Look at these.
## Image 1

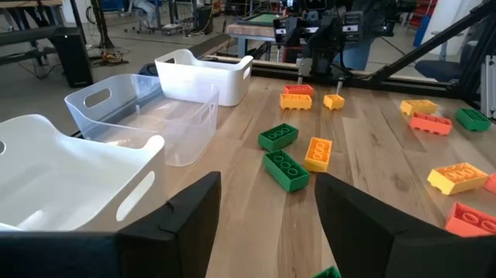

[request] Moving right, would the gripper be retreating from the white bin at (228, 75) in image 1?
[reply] Yes
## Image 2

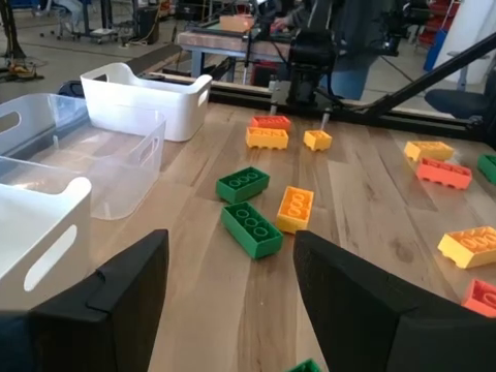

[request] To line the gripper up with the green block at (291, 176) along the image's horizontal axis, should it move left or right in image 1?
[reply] right
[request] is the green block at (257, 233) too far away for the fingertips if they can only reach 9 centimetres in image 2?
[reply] Yes
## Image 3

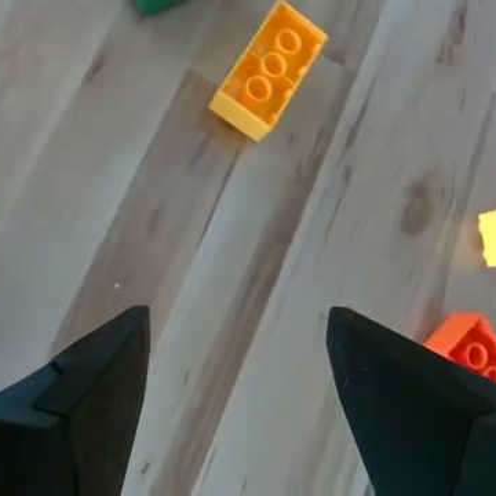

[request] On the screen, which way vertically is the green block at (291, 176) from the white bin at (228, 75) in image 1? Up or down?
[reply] down
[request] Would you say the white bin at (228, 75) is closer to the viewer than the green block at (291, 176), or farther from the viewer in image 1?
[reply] farther
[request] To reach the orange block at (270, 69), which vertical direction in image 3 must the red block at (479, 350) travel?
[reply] up
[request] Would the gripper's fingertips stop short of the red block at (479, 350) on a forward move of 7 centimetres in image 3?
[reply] Yes
